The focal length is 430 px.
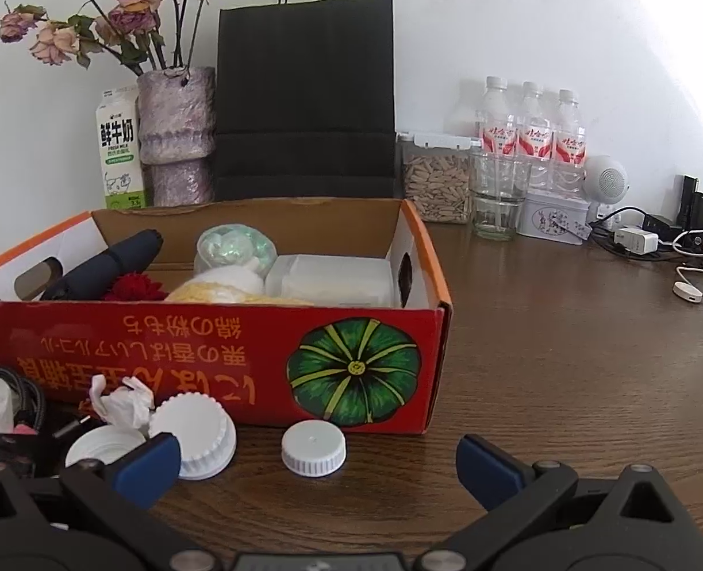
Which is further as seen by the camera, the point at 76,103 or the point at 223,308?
the point at 76,103

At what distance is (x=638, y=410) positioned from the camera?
0.22 meters

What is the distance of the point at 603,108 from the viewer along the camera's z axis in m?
0.59

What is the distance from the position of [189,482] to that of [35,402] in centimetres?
10.4

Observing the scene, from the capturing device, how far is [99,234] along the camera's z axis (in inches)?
15.64

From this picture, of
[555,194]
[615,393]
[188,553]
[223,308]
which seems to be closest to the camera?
[188,553]

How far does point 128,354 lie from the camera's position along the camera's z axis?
18.7cm

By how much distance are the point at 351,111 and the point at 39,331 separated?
0.47 m

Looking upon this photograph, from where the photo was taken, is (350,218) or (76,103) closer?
(350,218)

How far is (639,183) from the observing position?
0.63 meters

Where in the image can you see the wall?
(577, 7)

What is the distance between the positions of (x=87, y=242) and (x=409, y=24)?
560 millimetres

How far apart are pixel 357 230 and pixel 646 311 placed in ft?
0.99

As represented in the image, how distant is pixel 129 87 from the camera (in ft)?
1.95

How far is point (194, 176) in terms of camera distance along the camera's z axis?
61.8 centimetres

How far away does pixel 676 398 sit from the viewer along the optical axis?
227mm

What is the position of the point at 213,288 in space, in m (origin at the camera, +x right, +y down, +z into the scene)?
(-0.072, 0.001, 0.217)

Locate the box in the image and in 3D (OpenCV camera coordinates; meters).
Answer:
(203, 357), at (-0.068, 0.032, 0.186)

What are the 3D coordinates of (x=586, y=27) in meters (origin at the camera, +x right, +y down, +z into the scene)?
(0.401, -0.447, 0.547)
